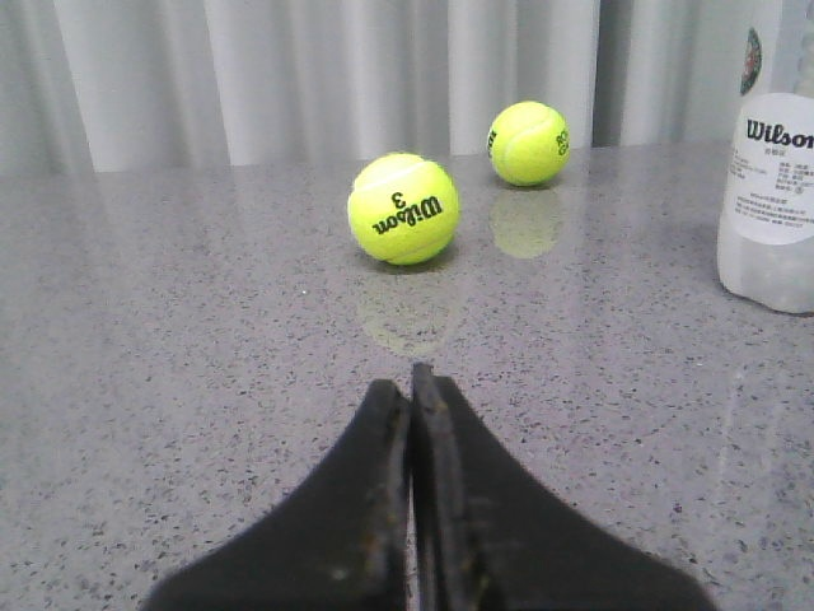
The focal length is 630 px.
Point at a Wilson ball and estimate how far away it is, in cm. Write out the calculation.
Pixel: (403, 208)
Edge pixels: (347, 209), (459, 209)
Span in the image = 459 - 347 = 112 px
Actual span ≈ 6.6 cm
Distance from the camera = focal length × actual span / span in the image = 630 × 6.6 / 112 = 37.1 cm
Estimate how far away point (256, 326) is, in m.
0.32
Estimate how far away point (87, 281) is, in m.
0.39
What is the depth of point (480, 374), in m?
0.27
